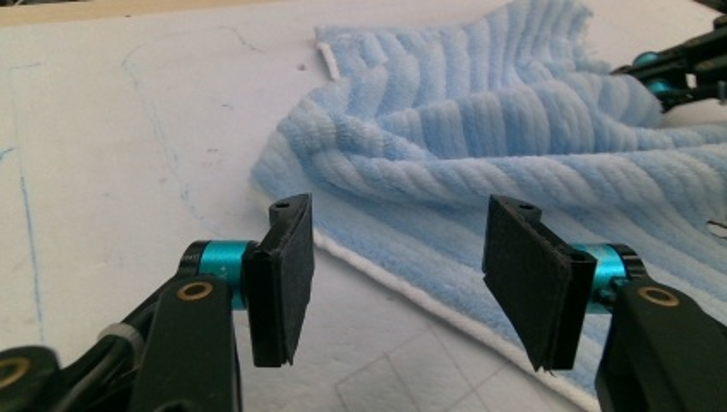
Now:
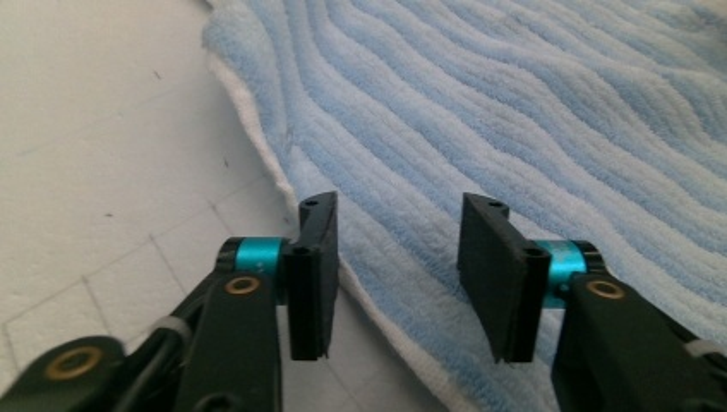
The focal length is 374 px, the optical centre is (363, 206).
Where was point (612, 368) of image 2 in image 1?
on the gripper
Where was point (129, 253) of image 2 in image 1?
[411, 336]
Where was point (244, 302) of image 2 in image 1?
on the gripper
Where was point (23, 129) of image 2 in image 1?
hidden
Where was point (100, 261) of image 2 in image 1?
[390, 340]
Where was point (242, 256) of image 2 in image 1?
on the gripper
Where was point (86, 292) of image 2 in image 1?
[386, 367]
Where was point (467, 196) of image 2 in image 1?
on the gripper
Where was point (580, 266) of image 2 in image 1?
on the gripper
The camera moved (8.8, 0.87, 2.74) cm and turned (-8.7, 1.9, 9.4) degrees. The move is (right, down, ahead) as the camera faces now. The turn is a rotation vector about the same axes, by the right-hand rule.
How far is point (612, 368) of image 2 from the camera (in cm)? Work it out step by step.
Match in image 1: it moves with the camera, so can't triangulate
Depth by eye ≈ 5.3 cm
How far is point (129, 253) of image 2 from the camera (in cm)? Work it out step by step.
Match in image 1: (411, 336)
Lens distortion: small
Corrected for the turn = (411, 336) rotated by (8.7, -1.9, -9.4) degrees = (412, 267)
Parallax in x = 412 − 129 = 283 px
Pixels from centre = 412 − 363 = 49 px
Depth = (focal length × move right − pixels from centre × move ahead) / parallax = (374 × 8.8 − 49 × 2.74) / 283 = (3291.2 − 134.26) / 283 = 3156.94 / 283 = 11.2 cm
